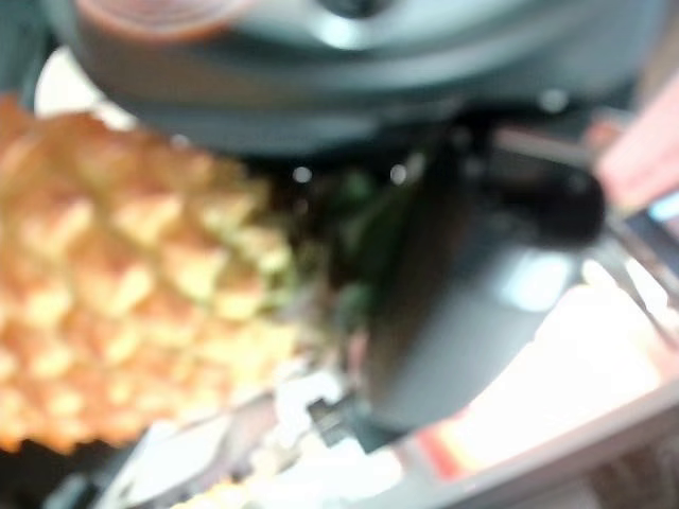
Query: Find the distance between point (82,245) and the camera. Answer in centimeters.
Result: Roughly 7.2 centimeters from the viewpoint.
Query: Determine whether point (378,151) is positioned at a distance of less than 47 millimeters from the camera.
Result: no
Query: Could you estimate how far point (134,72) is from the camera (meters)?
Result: Estimated at 0.061 meters.
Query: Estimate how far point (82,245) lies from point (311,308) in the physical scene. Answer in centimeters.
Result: Approximately 5.5 centimeters.
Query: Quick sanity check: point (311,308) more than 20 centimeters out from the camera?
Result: no
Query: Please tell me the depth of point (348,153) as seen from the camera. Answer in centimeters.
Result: About 7.5 centimeters from the camera.
